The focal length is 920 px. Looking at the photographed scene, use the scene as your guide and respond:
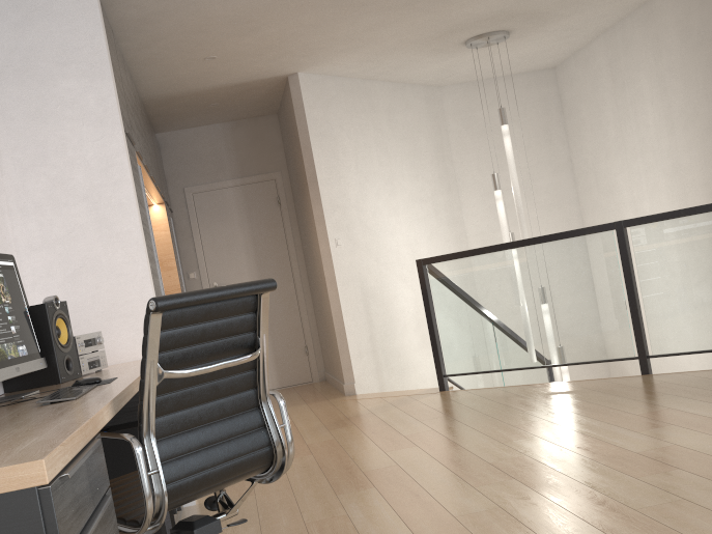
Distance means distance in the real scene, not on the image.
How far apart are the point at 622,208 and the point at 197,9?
471cm

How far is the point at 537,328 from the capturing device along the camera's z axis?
251 inches

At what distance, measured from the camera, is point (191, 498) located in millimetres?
2438

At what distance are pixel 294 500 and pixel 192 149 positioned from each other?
5.54m

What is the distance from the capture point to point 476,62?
860 centimetres

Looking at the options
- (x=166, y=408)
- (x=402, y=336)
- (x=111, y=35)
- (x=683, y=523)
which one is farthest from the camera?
(x=402, y=336)

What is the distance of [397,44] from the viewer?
7.33 metres

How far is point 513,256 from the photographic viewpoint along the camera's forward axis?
6443 mm

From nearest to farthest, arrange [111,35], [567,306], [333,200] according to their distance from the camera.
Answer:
[111,35] < [567,306] < [333,200]

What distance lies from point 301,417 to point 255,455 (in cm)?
425

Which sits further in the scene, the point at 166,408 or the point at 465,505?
the point at 465,505

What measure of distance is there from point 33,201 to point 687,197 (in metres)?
5.20

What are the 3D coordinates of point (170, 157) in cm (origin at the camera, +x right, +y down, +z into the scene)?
(-182, -108, 901)

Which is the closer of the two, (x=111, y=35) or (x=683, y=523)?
(x=683, y=523)

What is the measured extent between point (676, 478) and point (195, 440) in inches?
75.5

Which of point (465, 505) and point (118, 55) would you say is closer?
point (465, 505)

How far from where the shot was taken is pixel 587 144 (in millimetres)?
9150

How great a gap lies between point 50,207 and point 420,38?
3817 millimetres

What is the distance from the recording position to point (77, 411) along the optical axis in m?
2.24

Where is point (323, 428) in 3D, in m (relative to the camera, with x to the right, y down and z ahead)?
(-0.21, 1.08, 6.10)

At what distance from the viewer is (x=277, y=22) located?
20.0ft

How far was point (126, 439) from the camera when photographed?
7.48 feet

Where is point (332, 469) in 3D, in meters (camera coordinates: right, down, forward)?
(-0.12, 1.05, 4.71)
